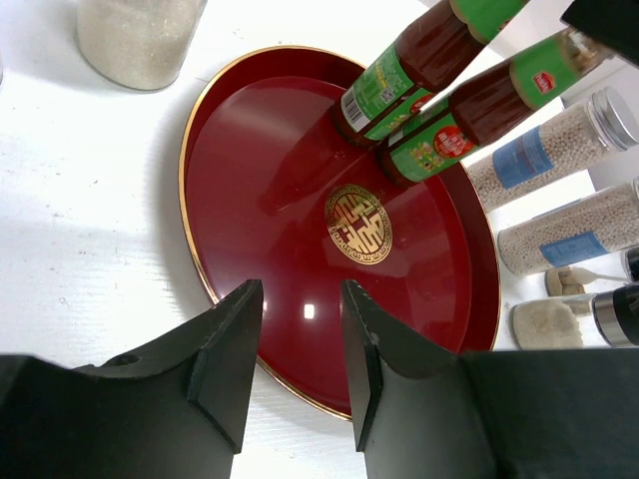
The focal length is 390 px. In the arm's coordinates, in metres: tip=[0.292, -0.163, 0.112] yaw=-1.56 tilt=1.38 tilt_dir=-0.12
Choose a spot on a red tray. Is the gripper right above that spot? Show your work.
Red tray: at (292, 209)
Where the gripper would land: (208, 337)
Gap right in the image ~ 0.050 m
Gap up in the image ~ 0.098 m
Image right, in the arm's axes = (cos(yaw), sin(yaw)) = (cos(-1.56), sin(-1.56)) = (0.011, -1.000)
Image up, in the arm's axes = (-sin(yaw), cos(yaw)) = (1.000, 0.011)
Move = gap right * image right + gap up * image up = 0.050 * (0.011, -1.000) + 0.098 * (1.000, 0.011) = (0.099, -0.049) m
Target = tip + move = (0.292, -0.163) + (0.099, -0.049) = (0.391, -0.212) m
Length of the move = sqrt(0.099**2 + (-0.049)**2) = 0.110 m
Lined up (within 0.02 m)? 0.110 >= 0.02, so no
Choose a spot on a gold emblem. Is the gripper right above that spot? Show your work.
Gold emblem: at (357, 222)
Where the gripper would land: (208, 337)
Gap right in the image ~ 0.111 m
Gap up in the image ~ 0.106 m
Image right, in the arm's axes = (cos(yaw), sin(yaw)) = (cos(-1.56), sin(-1.56)) = (0.011, -1.000)
Image up, in the arm's axes = (-sin(yaw), cos(yaw)) = (1.000, 0.011)
Move = gap right * image right + gap up * image up = 0.111 * (0.011, -1.000) + 0.106 * (1.000, 0.011) = (0.107, -0.110) m
Target = tip + move = (0.292, -0.163) + (0.107, -0.110) = (0.399, -0.273) m
Length of the move = sqrt(0.107**2 + (-0.110)**2) = 0.153 m
Lined up (within 0.02 m)? 0.153 >= 0.02, so no
